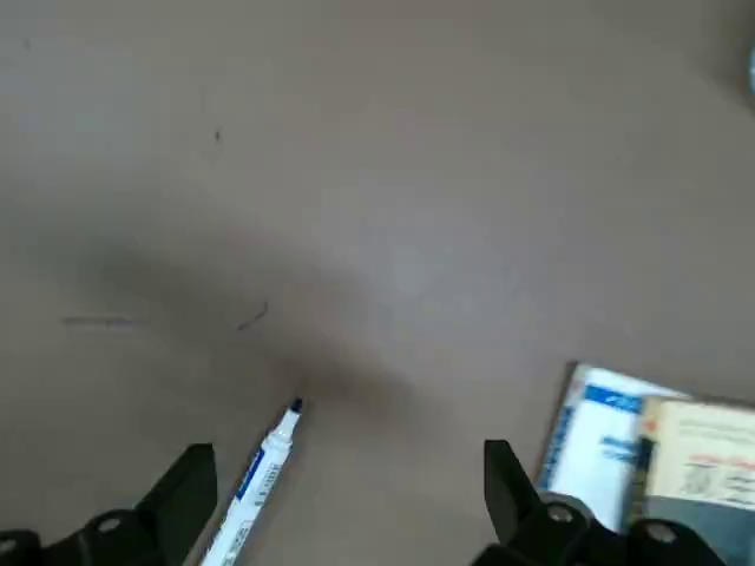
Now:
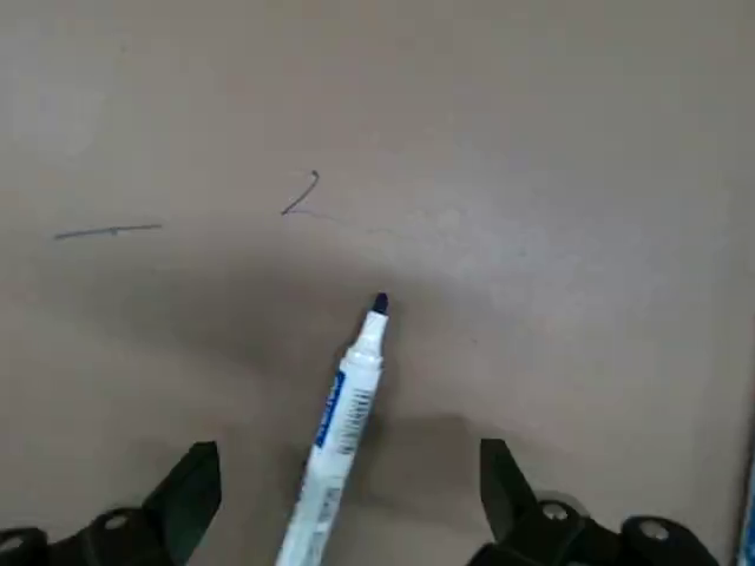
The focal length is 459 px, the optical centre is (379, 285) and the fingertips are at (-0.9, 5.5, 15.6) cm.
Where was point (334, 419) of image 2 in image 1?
[251, 482]
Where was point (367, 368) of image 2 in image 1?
[280, 449]
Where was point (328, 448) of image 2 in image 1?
[244, 501]
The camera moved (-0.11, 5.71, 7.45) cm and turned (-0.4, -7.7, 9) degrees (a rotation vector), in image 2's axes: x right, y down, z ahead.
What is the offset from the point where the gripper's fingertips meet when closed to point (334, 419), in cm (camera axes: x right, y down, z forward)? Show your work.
In image 1: (251, 482)
Lens distortion: small
With the camera's turn undone = (251, 482) rotated by (0.4, 7.7, -9) degrees = (346, 486)
Shift in y = 486 − 419 = 67 px
Pixels from centre = 486 − 285 = 201 px
Depth = (focal length × move down − pixels from centre × move ahead) ÷ shift = (459 × 5.71 − 201 × 7.45) ÷ 67 = (2620.89 − 1497.45) ÷ 67 = 1123.44 ÷ 67 = 16.8 cm
Right of the camera = (x − centre x) × depth ÷ focal length = (334 − 379) × 16.8 ÷ 459 = -1.6 cm
Down from the camera = (y − centre y) × depth ÷ focal length = (419 − 285) × 16.8 ÷ 459 = 4.9 cm
From the fingertips = (right, down, depth) − fingertips = (-1.6, 4.9, 16.8) − (-0.9, 5.5, 15.6) = (-0.7, -0.6, 1.2) cm
Would the fingertips close on that exact spot? maybe
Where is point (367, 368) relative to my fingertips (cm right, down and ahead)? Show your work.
In image 1: (280, 449)
Lens distortion: small
With the camera's turn undone = (280, 449) rotated by (0.4, 7.7, -9) degrees = (369, 451)
Shift in y = 451 − 368 = 83 px
Pixels from centre = 451 − 285 = 166 px
Depth = (focal length × move down − pixels from centre × move ahead) ÷ shift = (459 × 5.71 − 166 × 7.45) ÷ 83 = (2620.89 − 1236.7) ÷ 83 = 1384.19 ÷ 83 = 16.7 cm
Right of the camera = (x − centre x) × depth ÷ focal length = (367 − 379) × 16.7 ÷ 459 = -0.4 cm
Down from the camera = (y − centre y) × depth ÷ focal length = (368 − 285) × 16.7 ÷ 459 = 3.0 cm
From the fingertips = (right, down, depth) − fingertips = (-0.4, 3.0, 16.7) − (-0.9, 5.5, 15.6) = (0.5, -2.5, 1.1) cm
Would the fingertips close on that exact spot? no
